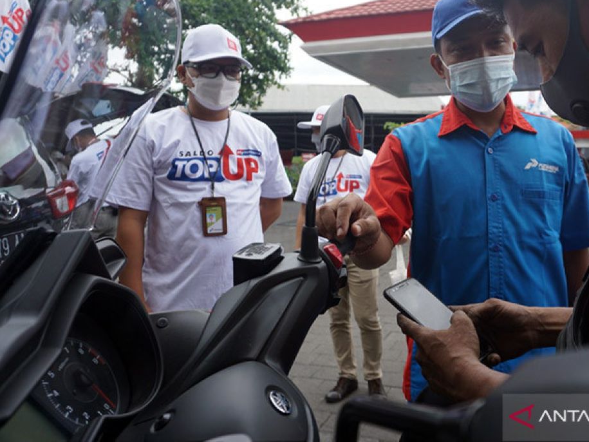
<question>what is distance of the surface at (179, 334) to the camera
In mm, please.</question>
<answer>808 millimetres.</answer>
<question>For this image, determine the depth of the speedometer dial. In mm, please.</question>
<answer>690 millimetres.</answer>
<question>Which is the far one, the surface at (573, 66) or the surface at (15, 317)?</question>
<answer>The surface at (573, 66).</answer>
<question>What's the z-distance of the surface at (306, 300) from the camera (mm)?</question>
<answer>795 millimetres.</answer>
<question>How much distance lies between the speedometer dial seen at (81, 384) and the surface at (15, 317), point to point (mm)?</question>
<answer>92 millimetres.</answer>
